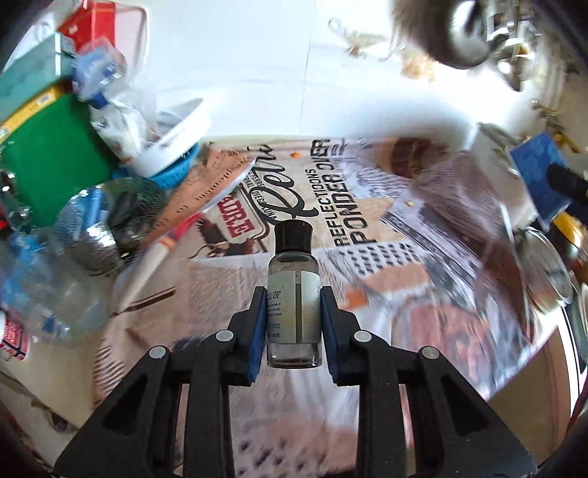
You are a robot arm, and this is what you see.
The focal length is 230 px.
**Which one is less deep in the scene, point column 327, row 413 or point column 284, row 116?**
point column 327, row 413

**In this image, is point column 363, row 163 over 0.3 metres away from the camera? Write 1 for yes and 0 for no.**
1

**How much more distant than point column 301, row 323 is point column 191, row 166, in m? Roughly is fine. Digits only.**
0.30

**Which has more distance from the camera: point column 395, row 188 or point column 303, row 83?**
point column 395, row 188

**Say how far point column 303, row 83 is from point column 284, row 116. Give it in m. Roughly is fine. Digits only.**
0.08

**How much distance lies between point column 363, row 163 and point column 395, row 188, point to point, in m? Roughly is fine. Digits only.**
0.10

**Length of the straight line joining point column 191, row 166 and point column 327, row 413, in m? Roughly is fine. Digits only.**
0.45

